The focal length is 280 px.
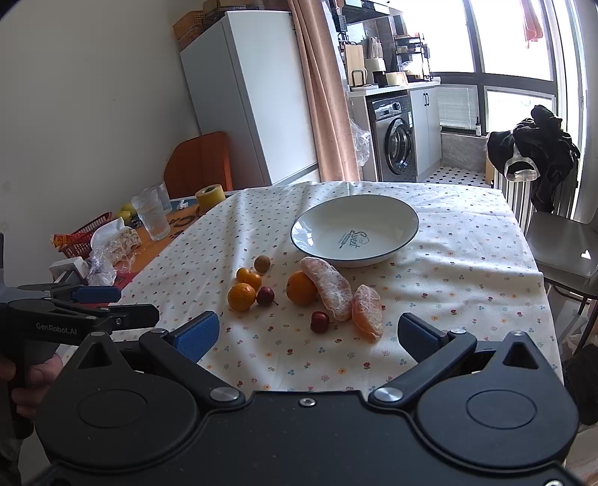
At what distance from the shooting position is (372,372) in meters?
0.254

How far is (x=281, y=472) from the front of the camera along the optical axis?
35 millimetres

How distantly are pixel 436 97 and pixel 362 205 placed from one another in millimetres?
2539

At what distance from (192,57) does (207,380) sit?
1580 mm

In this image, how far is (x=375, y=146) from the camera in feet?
5.655

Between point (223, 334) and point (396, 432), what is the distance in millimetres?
324

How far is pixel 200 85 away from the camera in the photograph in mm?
1212

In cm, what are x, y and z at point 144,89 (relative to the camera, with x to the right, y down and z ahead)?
(-86.6, -83.7, 112.6)

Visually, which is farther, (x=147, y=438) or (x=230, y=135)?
(x=230, y=135)

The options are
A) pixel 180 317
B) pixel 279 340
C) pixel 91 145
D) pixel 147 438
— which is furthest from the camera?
pixel 91 145

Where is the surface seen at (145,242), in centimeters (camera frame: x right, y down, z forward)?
(-43.5, -1.2, 65.9)

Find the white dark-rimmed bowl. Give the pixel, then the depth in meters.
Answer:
[321,224], 0.498 meters

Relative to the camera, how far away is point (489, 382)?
0.172ft

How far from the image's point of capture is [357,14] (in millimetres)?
1597

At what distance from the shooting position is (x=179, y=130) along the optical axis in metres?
1.356

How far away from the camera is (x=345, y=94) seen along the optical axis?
130.7 centimetres

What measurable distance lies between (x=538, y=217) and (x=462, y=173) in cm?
169.6
